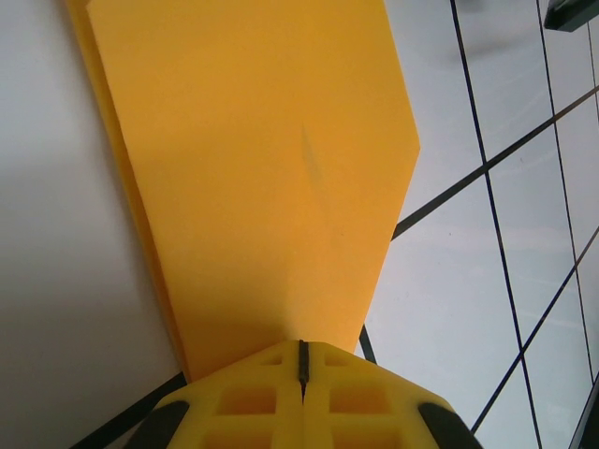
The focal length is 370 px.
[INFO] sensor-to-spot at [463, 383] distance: 15.4 cm
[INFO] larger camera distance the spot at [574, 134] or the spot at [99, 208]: The spot at [574, 134]
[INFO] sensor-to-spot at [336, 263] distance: 10.5 cm
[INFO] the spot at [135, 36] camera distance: 7.0 cm
